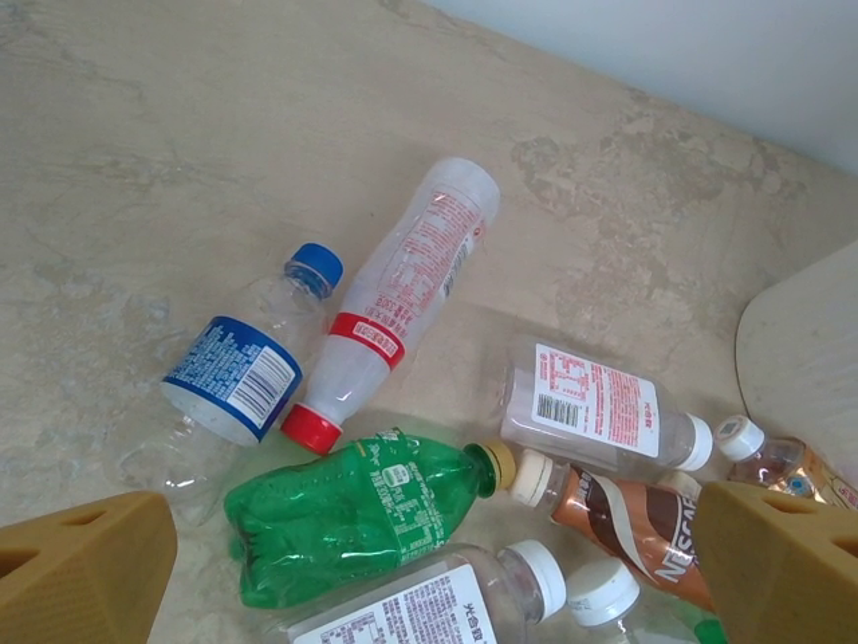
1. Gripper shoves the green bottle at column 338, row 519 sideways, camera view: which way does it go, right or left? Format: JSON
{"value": "left"}
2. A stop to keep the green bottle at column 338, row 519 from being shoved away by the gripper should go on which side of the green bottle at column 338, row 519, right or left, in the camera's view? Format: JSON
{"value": "left"}
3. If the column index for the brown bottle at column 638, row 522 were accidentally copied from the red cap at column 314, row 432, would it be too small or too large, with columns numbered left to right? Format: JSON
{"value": "too small"}
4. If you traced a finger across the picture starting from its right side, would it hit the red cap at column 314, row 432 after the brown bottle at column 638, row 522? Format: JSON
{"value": "yes"}
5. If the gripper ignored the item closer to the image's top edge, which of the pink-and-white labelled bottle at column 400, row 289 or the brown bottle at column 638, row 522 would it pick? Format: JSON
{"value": "the brown bottle"}
